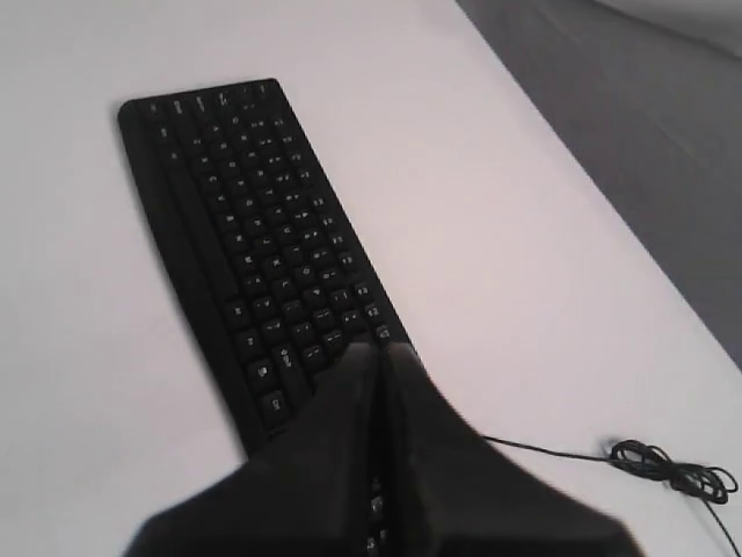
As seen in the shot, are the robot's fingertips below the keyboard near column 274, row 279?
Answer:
Yes.
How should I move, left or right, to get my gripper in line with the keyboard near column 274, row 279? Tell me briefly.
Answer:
Left, no doubt.
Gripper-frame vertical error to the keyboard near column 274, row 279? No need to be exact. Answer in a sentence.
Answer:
It's 9cm down.
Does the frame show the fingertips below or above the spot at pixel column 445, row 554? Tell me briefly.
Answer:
The fingertips appear above the spot at pixel column 445, row 554 in the frame.
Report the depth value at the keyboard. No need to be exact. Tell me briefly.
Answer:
Somewhere near 43cm.
